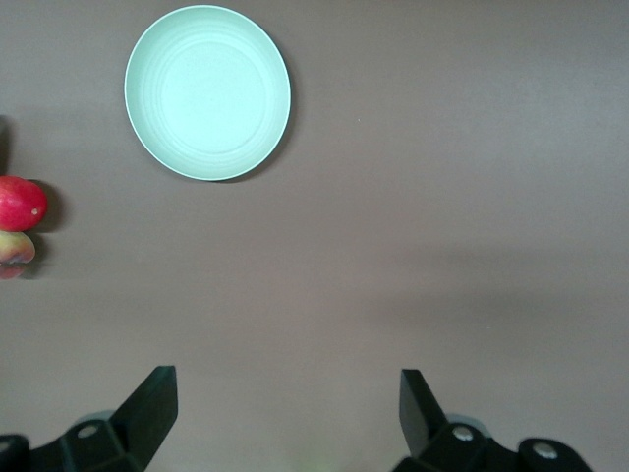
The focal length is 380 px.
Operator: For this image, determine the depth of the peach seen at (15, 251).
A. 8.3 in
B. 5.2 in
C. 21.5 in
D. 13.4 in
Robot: C.
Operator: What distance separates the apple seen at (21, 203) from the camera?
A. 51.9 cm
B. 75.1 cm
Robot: A.
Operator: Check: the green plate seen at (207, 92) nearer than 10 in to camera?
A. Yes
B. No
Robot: B.
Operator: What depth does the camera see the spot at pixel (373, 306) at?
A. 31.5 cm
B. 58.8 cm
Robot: B.
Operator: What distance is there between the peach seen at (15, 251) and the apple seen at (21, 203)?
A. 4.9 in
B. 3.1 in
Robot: B.
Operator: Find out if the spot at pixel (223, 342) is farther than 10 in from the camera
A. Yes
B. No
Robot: A.
